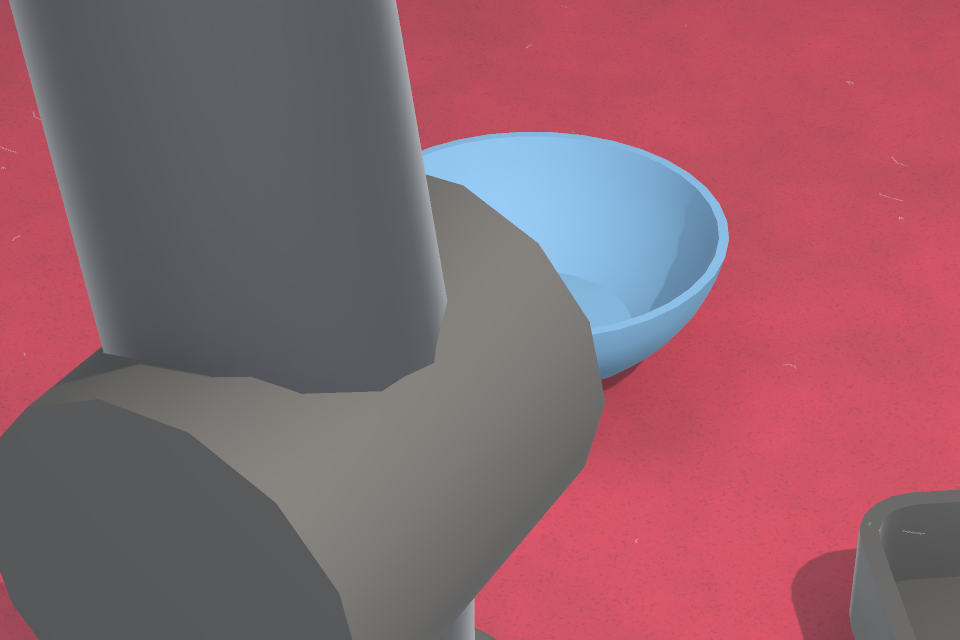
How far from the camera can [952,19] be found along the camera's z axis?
2.764 feet

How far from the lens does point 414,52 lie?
2.702 feet

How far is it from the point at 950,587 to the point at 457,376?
0.712 feet

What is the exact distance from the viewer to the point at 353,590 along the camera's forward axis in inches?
14.40

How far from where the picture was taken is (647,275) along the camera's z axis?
2.201ft

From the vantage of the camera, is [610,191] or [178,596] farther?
[610,191]

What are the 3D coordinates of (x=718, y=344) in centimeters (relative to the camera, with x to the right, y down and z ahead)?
(7.4, 0.8, 66.0)

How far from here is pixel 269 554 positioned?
1.203 feet

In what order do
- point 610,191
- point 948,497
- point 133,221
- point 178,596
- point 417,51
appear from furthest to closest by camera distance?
point 417,51 > point 610,191 > point 948,497 > point 178,596 > point 133,221

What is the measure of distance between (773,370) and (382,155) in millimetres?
301

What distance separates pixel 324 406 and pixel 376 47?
6.4 centimetres

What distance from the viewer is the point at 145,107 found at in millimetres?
348

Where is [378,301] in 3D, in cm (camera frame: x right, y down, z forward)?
(-1.8, -0.3, 37.7)

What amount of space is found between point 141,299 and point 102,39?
0.050m

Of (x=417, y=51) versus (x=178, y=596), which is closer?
(x=178, y=596)

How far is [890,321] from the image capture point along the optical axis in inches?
26.35

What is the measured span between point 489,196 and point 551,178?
21 mm

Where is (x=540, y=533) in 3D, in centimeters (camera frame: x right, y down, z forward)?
(1.7, 5.9, 58.6)

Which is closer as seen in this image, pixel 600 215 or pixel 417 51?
pixel 600 215

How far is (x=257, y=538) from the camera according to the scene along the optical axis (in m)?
0.366

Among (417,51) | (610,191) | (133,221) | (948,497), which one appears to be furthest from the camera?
(417,51)

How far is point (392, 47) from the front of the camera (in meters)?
0.371

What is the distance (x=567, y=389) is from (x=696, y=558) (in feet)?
0.547
